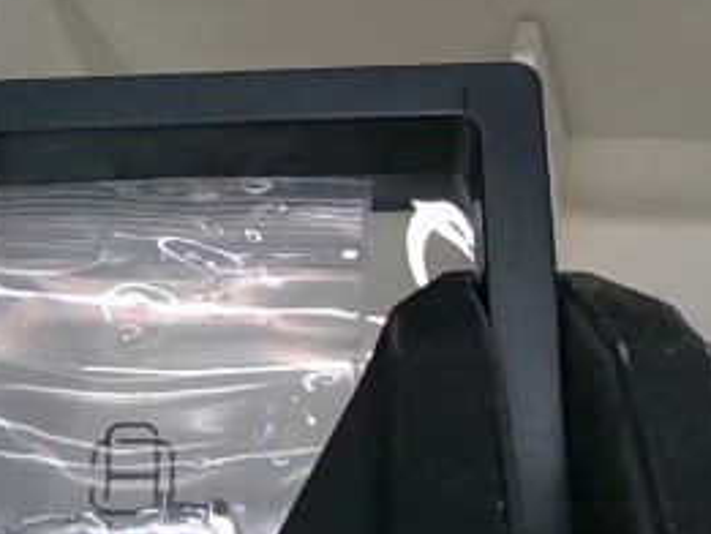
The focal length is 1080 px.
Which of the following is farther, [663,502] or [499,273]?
[499,273]

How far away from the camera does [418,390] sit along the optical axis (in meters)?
0.075

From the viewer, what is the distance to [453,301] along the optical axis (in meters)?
0.089

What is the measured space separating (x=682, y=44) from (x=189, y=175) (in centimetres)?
8.8

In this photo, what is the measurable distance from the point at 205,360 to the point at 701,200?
104 mm

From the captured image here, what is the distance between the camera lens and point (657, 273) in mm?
175

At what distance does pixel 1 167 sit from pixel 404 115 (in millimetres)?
41

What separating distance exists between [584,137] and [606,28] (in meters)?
0.027

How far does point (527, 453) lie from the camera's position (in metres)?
0.083

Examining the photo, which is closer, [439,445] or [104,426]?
[439,445]

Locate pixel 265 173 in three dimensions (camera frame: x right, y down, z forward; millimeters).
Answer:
(-9, -9, 107)

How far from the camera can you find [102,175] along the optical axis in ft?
0.358

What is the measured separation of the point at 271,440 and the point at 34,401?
0.076 feet

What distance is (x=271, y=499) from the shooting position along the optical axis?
9.7 cm

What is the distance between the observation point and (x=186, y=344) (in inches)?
4.09

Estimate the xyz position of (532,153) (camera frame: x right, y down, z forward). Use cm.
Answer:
(1.6, -1.0, 9.5)

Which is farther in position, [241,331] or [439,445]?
[241,331]

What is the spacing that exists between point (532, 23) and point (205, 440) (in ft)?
0.303

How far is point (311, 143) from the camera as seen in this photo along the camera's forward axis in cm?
10.2

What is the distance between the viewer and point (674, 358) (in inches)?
2.98

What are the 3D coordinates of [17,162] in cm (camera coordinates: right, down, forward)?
(-3.3, -1.0, 10.8)
